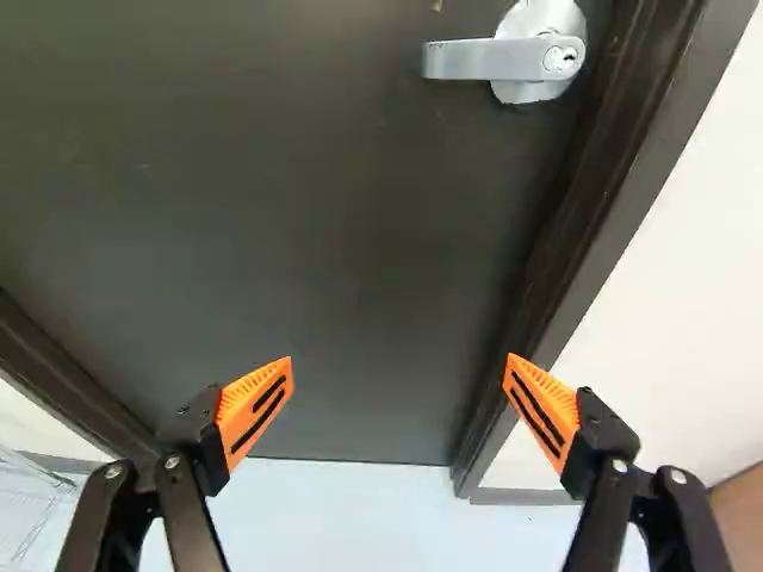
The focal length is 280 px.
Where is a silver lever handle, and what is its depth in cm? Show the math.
Pixel: (484, 58)
Endpoints: (422, 52), (585, 52)
Apparent size = 585 - 422 = 163 px
Actual size ≈ 13.2 cm
Depth = focal length * actual size / apparent size = 280 * 13.2 / 163 = 22.7 cm
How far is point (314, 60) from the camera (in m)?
0.272
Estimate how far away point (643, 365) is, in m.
0.419
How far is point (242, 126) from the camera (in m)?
0.317
